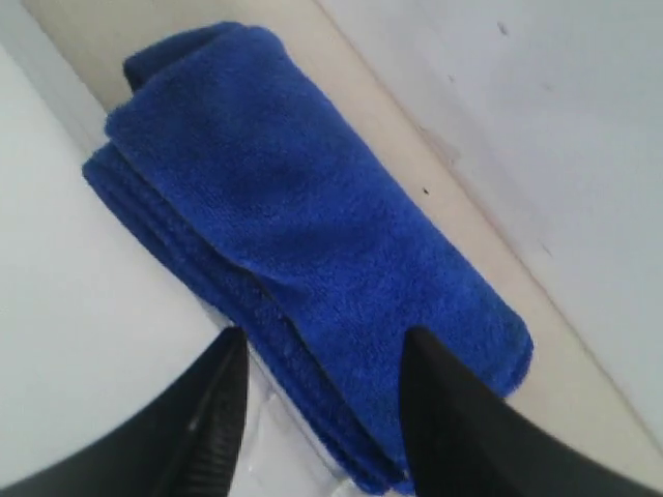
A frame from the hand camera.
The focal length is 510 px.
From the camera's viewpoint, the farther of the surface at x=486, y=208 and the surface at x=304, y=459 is the surface at x=486, y=208.
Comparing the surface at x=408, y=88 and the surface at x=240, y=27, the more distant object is the surface at x=408, y=88.
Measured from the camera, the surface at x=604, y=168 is 15.7 cm away.
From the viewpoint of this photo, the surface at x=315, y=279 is 15.4 cm away.
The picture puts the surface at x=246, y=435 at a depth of 17.0 cm.
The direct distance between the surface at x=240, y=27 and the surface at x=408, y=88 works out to 7.3 cm.
